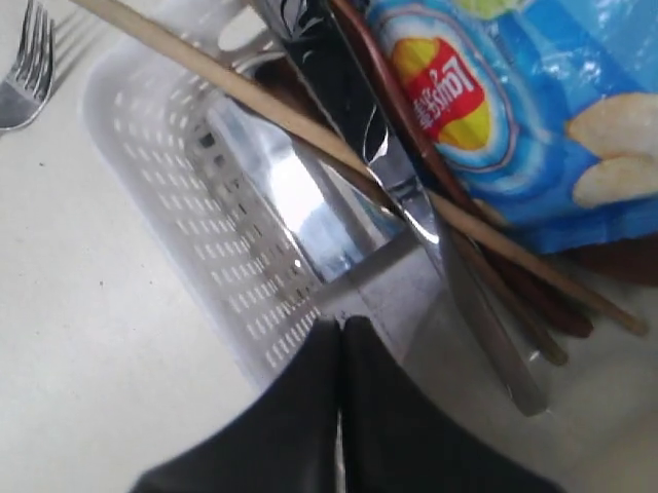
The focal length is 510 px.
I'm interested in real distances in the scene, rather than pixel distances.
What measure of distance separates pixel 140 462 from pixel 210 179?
0.153 metres

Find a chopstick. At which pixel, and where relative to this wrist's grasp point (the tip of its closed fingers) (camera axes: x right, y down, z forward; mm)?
[309,122], offset (-7, -67, 40)

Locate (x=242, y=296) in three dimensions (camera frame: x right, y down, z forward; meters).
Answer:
(-0.029, 0.024, 0.171)

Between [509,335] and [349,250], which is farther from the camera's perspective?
[509,335]

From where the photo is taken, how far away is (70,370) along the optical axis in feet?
0.839

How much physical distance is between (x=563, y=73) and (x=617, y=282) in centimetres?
12.3

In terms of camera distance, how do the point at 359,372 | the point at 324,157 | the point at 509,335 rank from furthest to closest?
the point at 509,335
the point at 324,157
the point at 359,372

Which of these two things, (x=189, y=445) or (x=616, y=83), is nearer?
(x=616, y=83)

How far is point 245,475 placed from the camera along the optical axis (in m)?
0.056

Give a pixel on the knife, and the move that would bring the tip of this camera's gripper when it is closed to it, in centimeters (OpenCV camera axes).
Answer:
(410,189), offset (2.5, -4.6, 4.3)

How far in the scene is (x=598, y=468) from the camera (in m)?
0.212

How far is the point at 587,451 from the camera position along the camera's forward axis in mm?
211

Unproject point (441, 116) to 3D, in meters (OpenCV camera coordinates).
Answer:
(0.036, -0.035, 0.159)

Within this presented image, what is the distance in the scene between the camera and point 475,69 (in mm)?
132

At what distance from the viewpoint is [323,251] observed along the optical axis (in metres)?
0.178

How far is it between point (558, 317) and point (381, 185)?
94mm

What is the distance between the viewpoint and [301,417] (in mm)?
73

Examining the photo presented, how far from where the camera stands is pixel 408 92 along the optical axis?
16.7 cm

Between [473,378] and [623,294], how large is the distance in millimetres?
70
